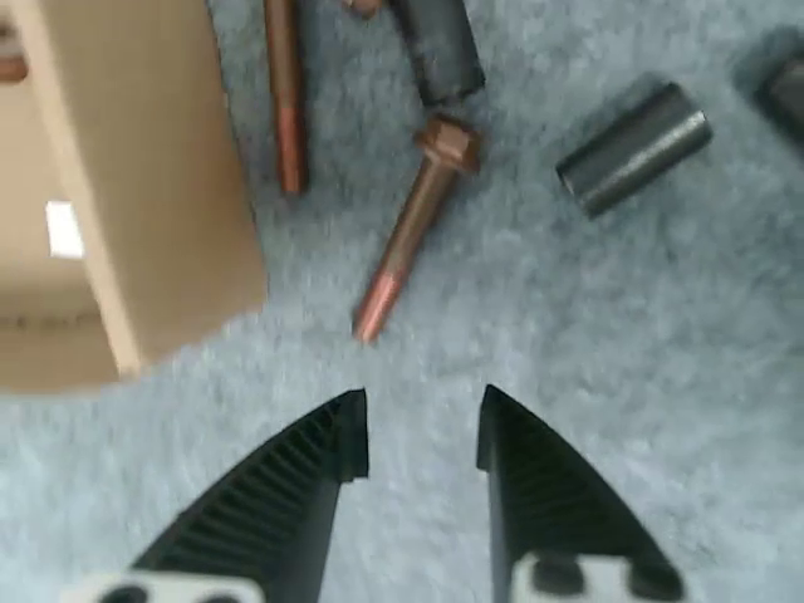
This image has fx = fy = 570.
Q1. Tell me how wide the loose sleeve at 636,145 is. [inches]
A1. Maybe 0.7 inches.

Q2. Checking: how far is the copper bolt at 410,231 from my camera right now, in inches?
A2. I'd estimate 6.6 inches.

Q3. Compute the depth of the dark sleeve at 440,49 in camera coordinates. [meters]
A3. Its depth is about 0.145 meters.

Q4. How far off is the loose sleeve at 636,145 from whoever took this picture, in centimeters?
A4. 13.8 centimeters from the camera.

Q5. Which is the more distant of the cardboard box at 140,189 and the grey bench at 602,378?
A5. I'd go with the grey bench.

